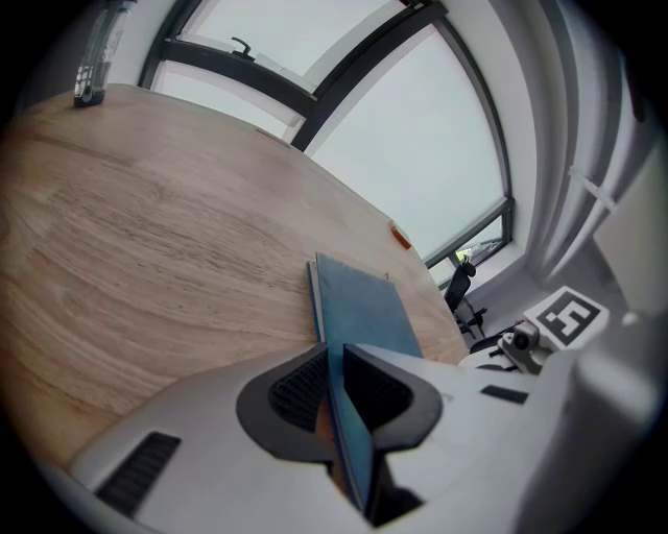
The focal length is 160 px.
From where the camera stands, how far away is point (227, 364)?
6.7 cm

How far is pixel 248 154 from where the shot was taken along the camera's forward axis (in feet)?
0.714

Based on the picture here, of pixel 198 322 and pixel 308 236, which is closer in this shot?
pixel 198 322

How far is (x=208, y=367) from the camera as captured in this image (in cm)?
6.0

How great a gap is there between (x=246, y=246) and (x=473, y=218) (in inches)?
75.07

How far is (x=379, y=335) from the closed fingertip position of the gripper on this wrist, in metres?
0.054

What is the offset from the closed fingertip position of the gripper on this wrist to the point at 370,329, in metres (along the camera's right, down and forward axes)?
(0.027, 0.006, 0.030)

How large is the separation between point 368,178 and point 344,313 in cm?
99.0

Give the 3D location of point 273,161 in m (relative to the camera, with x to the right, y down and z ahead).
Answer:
(-0.115, -0.205, 0.263)

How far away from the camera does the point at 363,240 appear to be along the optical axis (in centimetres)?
29.5

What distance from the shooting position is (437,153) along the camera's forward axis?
0.782 meters

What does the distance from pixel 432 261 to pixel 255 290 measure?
1.824m

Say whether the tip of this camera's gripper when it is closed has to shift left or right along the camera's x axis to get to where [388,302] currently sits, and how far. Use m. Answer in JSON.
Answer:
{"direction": "right", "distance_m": 0.062}

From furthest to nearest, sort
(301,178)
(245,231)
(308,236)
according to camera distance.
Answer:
(301,178) → (308,236) → (245,231)

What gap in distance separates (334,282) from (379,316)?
0.213 ft

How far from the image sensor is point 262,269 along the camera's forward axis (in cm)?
11.9

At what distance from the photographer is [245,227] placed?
13.1 centimetres

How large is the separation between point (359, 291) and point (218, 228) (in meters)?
0.144

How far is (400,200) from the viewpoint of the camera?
1.038 m

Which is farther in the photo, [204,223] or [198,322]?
[204,223]

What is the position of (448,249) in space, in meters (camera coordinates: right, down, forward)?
(1.202, -0.174, 1.432)

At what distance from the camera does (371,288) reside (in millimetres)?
182

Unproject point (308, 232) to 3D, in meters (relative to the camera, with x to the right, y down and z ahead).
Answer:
(-0.031, -0.043, 0.191)

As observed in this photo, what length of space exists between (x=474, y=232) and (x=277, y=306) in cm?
191.9

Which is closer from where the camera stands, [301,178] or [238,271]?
[238,271]

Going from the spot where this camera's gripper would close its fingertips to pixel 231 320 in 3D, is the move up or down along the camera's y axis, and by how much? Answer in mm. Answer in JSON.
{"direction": "up", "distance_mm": 21}

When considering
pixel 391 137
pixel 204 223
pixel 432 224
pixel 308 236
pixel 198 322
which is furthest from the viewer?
pixel 432 224
